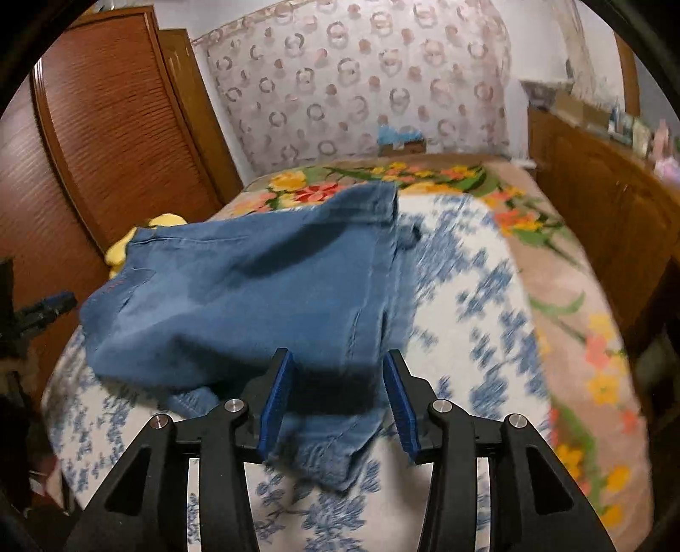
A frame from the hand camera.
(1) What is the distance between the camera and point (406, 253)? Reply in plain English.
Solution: 9.6 in.
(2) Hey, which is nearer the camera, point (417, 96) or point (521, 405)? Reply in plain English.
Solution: Point (521, 405) is nearer the lens.
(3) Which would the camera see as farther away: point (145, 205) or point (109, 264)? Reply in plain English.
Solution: Point (145, 205), by depth.
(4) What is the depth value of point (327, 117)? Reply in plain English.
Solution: Approximately 65.4 in.
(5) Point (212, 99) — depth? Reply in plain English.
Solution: Somewhere near 62.3 in.
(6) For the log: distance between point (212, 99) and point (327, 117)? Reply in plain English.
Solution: About 38.9 in, straight-line.
